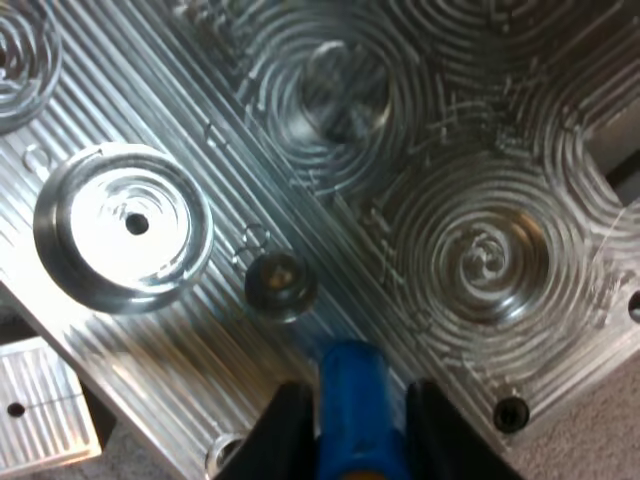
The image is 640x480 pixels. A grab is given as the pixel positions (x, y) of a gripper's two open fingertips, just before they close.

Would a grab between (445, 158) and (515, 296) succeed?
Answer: No

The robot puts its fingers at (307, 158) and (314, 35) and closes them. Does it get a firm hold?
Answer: Yes

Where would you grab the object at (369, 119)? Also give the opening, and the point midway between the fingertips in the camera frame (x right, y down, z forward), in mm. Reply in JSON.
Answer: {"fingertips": [[289, 18], [372, 175]], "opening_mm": 38, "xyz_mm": [1, -33, 135]}

